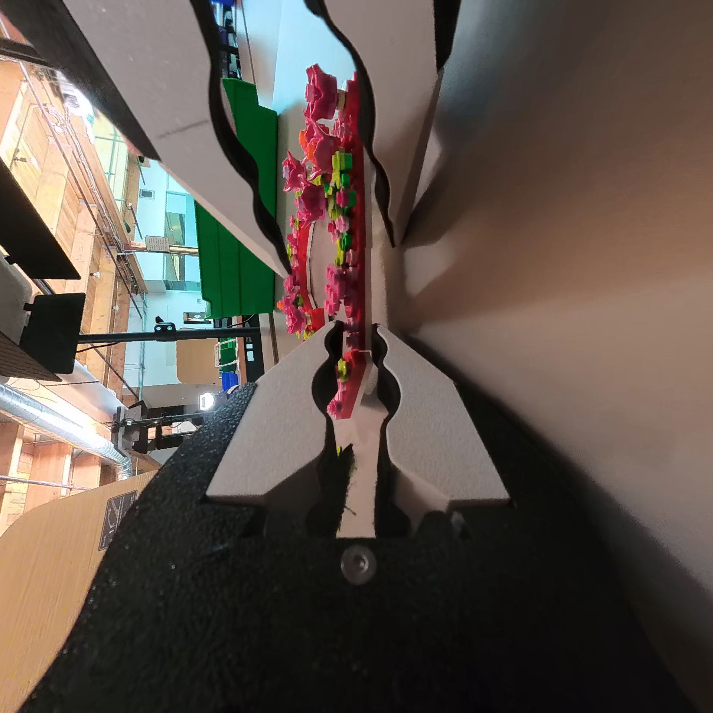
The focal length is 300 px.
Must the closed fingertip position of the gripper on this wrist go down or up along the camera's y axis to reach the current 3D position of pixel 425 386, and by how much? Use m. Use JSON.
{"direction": "down", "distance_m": 0.025}

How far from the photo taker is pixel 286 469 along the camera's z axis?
69mm

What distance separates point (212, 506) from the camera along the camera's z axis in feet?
0.203

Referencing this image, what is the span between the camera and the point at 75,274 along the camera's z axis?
564mm

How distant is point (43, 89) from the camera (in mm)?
4113

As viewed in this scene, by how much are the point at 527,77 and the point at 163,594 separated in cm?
13.9

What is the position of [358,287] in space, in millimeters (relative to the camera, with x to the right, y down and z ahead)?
(1, -32, 141)

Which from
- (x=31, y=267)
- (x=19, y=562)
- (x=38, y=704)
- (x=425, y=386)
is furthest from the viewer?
(x=31, y=267)

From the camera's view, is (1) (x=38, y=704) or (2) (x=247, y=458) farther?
(2) (x=247, y=458)

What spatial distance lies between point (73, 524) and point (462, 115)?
619 millimetres

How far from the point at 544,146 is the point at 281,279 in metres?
0.375

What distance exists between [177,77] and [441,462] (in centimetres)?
11.2

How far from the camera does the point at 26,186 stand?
4.340m

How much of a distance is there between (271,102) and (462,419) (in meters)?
0.544

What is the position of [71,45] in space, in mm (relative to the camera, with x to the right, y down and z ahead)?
(-62, -68, 65)

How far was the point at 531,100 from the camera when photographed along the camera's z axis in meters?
0.080

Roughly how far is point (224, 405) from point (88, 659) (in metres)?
0.053

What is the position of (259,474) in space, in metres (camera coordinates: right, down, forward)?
(-0.022, 0.027, 0.068)

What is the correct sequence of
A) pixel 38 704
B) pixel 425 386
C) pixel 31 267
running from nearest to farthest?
pixel 38 704
pixel 425 386
pixel 31 267

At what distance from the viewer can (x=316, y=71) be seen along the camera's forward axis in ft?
0.435

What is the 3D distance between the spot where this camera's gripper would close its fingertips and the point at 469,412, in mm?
80

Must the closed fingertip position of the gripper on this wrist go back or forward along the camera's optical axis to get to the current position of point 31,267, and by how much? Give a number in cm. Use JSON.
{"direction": "forward", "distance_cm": 37.6}

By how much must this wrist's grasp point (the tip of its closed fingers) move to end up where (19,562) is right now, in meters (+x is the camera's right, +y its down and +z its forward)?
(-0.436, 0.281, 0.235)

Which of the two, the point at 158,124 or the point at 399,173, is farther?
the point at 399,173

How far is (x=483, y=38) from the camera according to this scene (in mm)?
93

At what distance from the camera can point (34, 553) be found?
15.49 inches
